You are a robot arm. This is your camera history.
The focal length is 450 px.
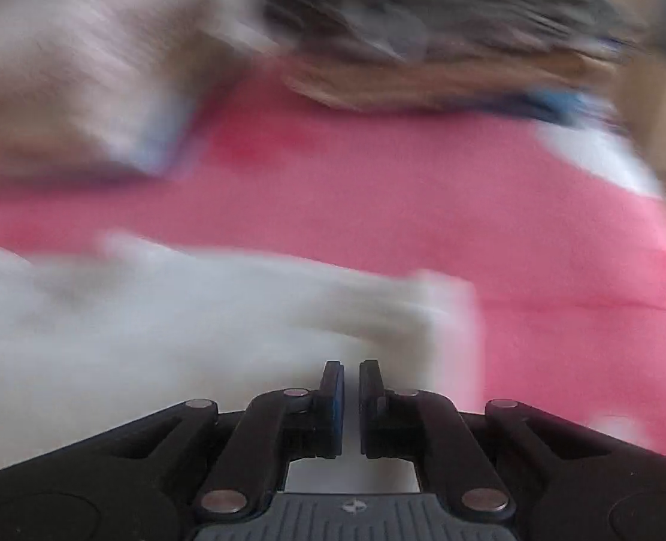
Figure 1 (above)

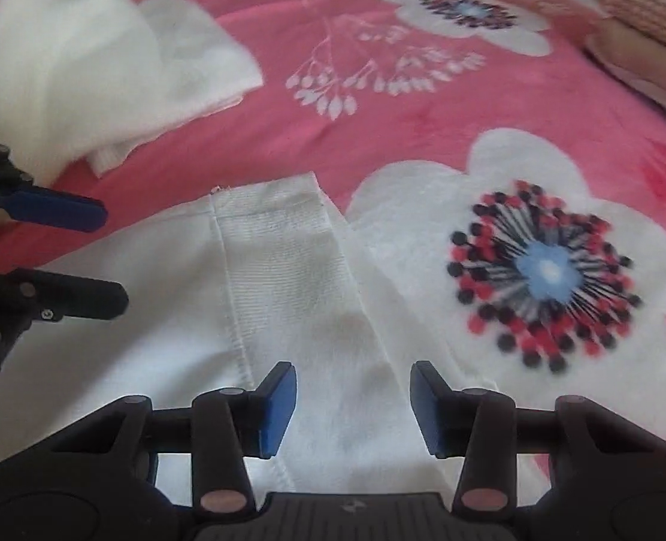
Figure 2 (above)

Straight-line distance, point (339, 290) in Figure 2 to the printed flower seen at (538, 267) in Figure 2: 118 millimetres.
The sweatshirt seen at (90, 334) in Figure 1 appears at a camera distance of 193 millimetres.
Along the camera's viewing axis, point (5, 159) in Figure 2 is 170 millimetres out.
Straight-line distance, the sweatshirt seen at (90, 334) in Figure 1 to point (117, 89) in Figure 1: 187 millimetres.
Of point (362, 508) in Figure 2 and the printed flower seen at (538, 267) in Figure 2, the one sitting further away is the printed flower seen at (538, 267) in Figure 2.
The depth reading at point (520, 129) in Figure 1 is 277 millimetres.
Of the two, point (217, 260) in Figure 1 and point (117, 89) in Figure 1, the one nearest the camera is point (217, 260) in Figure 1.
